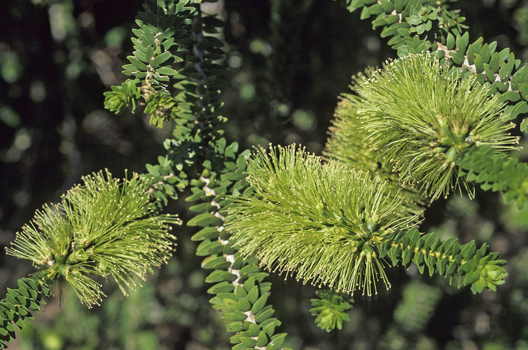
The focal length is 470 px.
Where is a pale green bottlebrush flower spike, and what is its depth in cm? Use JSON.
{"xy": [316, 220], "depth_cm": 15.3}
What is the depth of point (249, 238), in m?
0.167
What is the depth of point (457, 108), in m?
0.143
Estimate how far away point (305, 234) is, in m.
0.154
